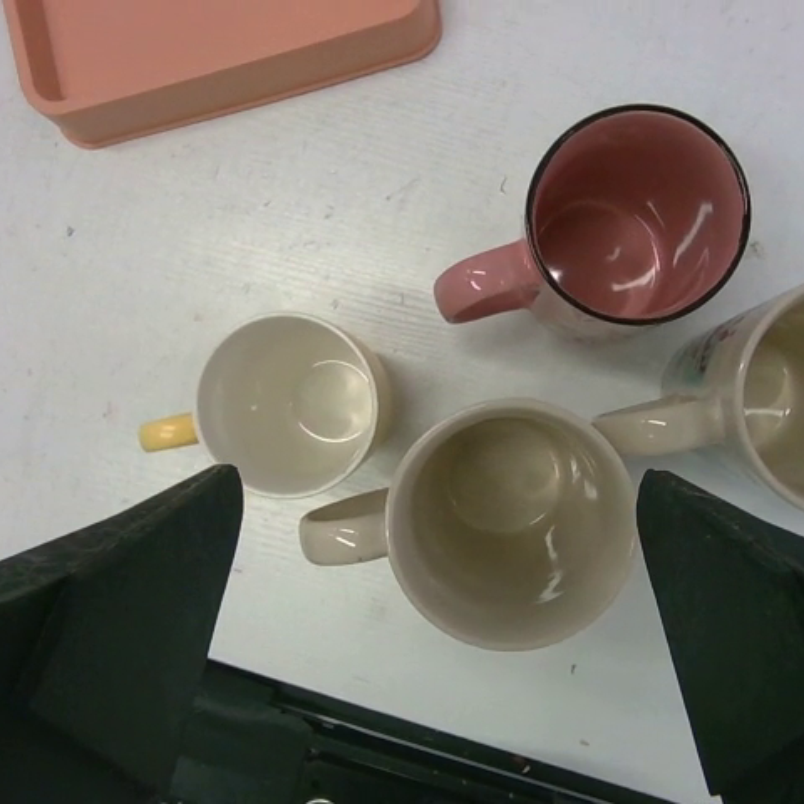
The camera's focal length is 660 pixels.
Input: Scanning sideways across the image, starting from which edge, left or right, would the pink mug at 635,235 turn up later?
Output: left
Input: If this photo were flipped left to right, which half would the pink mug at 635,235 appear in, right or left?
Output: left
